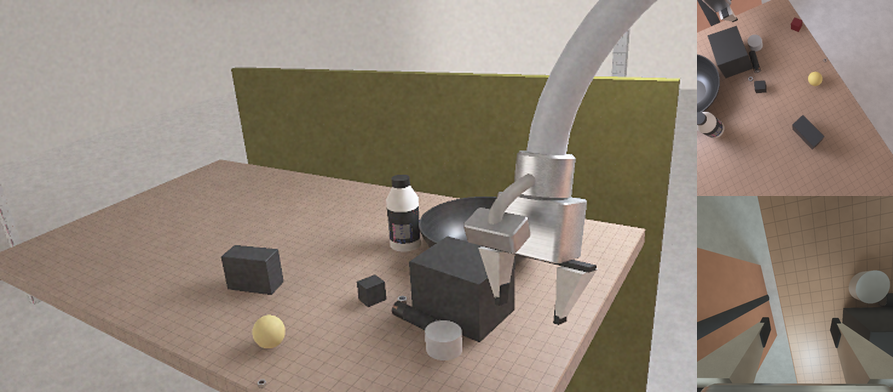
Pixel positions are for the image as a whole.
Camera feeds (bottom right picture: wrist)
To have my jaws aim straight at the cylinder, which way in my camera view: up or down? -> up
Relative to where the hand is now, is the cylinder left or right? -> right
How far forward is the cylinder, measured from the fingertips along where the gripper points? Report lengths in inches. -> approximately 1.9in
